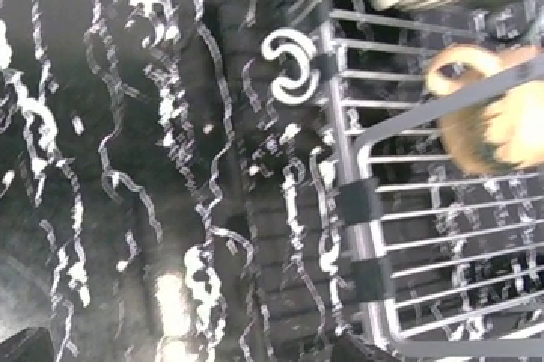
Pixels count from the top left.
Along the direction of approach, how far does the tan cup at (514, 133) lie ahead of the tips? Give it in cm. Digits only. 30.3
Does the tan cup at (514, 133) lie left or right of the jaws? right
